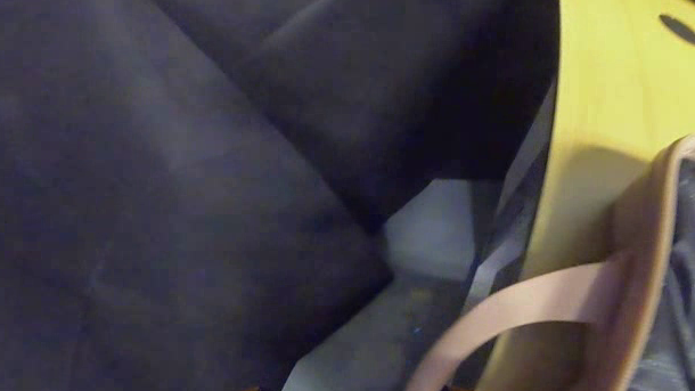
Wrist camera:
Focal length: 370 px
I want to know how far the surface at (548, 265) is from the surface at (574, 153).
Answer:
8.6 centimeters
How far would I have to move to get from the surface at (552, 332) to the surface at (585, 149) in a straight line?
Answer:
13.4 centimeters
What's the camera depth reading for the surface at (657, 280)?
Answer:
9.5 centimeters
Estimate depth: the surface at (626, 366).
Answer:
8.7 centimeters
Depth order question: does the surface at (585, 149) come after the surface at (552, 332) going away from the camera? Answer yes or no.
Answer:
yes
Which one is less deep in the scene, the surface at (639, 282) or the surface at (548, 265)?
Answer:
the surface at (639, 282)
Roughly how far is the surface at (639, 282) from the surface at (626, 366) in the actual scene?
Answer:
3.9 centimeters
